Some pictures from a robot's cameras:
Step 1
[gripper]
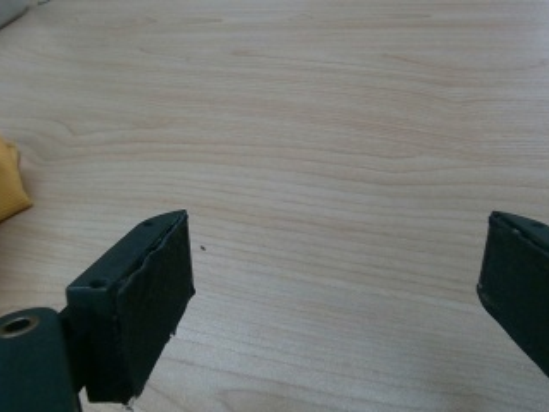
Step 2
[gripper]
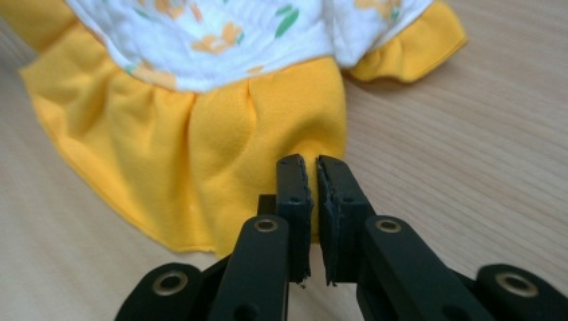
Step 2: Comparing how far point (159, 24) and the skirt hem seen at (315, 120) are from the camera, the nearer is the skirt hem seen at (315, 120).
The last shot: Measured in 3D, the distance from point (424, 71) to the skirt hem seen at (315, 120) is 0.10m.
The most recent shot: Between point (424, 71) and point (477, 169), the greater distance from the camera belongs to point (424, 71).
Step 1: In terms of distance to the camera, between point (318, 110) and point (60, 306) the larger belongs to point (318, 110).
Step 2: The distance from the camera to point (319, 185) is 0.09m.
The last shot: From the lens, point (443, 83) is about 0.17m away.
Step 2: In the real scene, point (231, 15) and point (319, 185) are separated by 0.11m, point to point.
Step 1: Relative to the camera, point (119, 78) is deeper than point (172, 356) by 0.15m.
